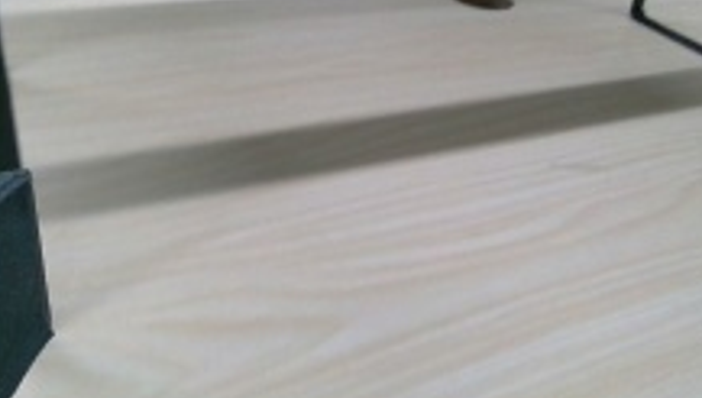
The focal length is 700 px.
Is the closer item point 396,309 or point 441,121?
point 396,309

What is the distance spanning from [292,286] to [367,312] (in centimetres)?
2.8

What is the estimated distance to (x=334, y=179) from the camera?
0.310 metres

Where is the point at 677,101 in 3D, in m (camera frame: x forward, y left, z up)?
(0.421, -0.193, 0.058)

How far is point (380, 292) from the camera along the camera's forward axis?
253 millimetres

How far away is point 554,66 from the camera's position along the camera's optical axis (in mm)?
445

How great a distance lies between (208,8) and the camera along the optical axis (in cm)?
46.2

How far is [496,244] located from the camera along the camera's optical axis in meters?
0.285

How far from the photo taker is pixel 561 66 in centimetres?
44.5

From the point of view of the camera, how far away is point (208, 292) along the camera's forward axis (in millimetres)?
242

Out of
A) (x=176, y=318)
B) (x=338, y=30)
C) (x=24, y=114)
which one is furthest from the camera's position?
(x=338, y=30)

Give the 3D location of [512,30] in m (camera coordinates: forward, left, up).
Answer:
(0.488, -0.112, 0.117)

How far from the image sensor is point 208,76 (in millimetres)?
379

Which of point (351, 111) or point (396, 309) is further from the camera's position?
point (351, 111)

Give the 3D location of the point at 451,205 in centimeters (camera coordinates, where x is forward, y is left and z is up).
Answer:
(30.3, -4.2, -0.2)

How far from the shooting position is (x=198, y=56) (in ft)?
1.309

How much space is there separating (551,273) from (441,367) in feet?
0.232

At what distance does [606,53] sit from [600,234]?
0.714 feet

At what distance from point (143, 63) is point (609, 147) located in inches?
9.95

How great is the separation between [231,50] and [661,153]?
24.2 cm

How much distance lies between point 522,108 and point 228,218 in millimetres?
191

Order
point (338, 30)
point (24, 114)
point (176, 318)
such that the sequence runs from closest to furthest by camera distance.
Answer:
point (176, 318) < point (24, 114) < point (338, 30)

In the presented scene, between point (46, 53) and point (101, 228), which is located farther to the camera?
point (46, 53)
